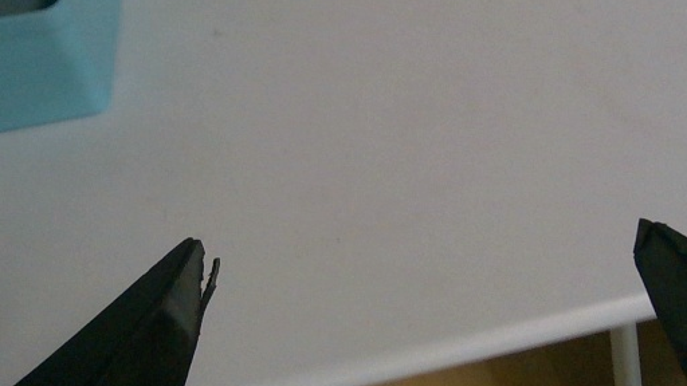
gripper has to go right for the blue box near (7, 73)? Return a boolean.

false

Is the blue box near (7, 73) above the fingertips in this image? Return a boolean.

true

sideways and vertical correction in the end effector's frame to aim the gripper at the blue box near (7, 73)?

left: 24.3 cm, down: 8.0 cm

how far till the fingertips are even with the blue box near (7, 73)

24.9 cm

